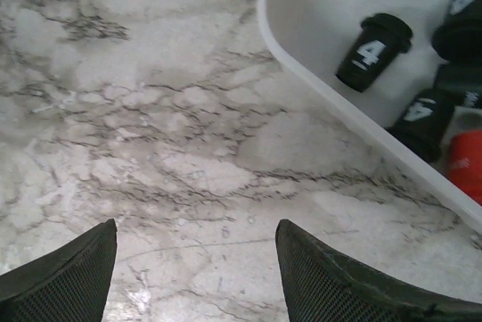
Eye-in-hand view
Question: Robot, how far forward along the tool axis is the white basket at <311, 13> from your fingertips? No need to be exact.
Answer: 18 centimetres

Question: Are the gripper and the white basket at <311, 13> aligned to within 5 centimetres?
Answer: no

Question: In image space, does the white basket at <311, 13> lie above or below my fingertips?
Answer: above

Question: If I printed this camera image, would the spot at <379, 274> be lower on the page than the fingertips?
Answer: yes

